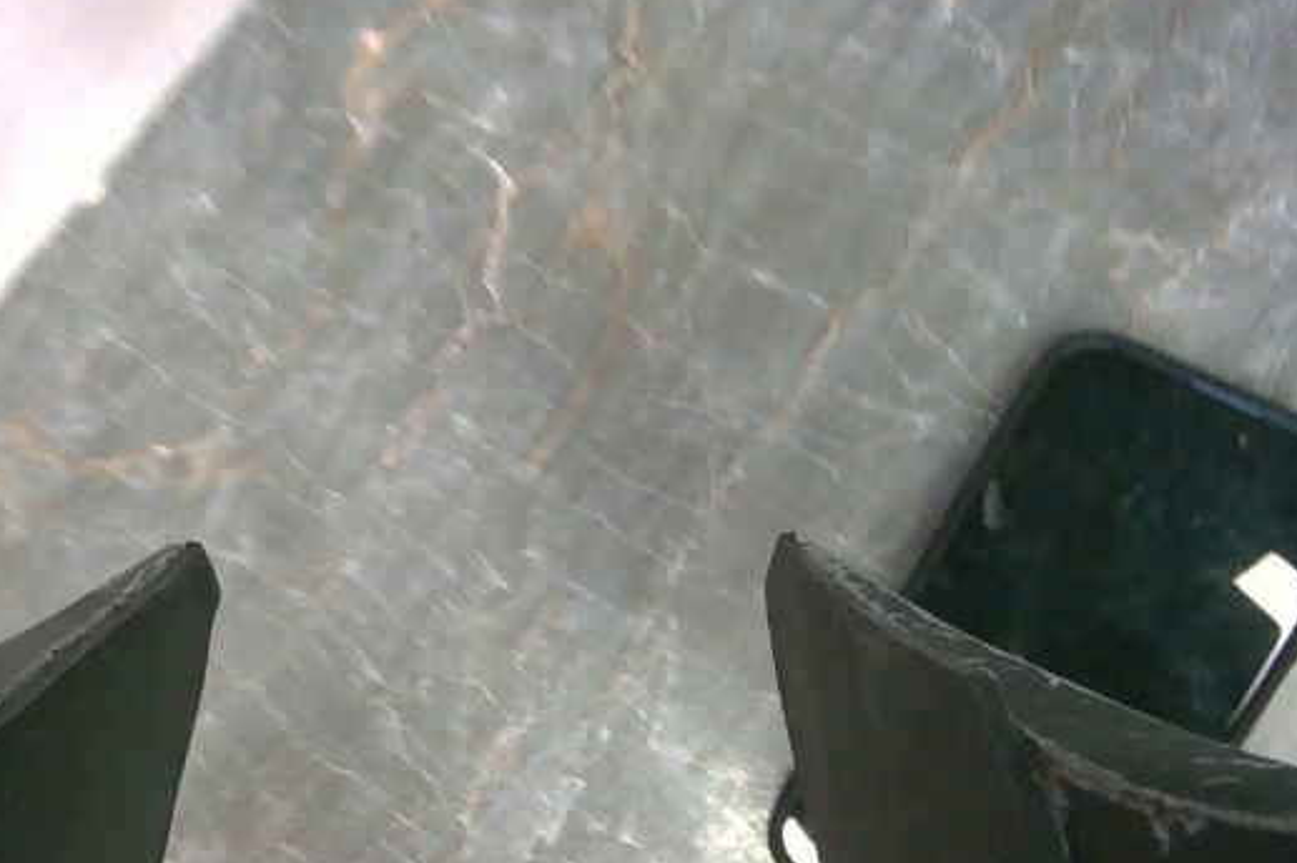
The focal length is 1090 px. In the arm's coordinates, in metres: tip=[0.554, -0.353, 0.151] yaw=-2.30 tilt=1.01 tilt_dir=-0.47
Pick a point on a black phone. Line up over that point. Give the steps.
Black phone: at (1162, 518)
Going straight down, the gripper lands at: (699, 543)
Offset right in the image ~ 0.104 m
Offset up in the image ~ 0.007 m
Image right, in the arm's axes = (cos(yaw), sin(yaw)) = (cos(-2.30), sin(-2.30)) = (-0.666, -0.746)
Image up, in the arm's axes = (-sin(yaw), cos(yaw)) = (0.746, -0.666)
Move = offset right * image right + offset up * image up = 0.104 * (-0.666, -0.746) + 0.007 * (0.746, -0.666) = (-0.064, -0.082) m
New position = tip + move = (0.554, -0.353) + (-0.064, -0.082) = (0.490, -0.435) m
Distance to move = sqrt((-0.064)**2 + (-0.082)**2) = 0.104 m
Already lined up (within 0.02 m)? 0.104 >= 0.02, so no
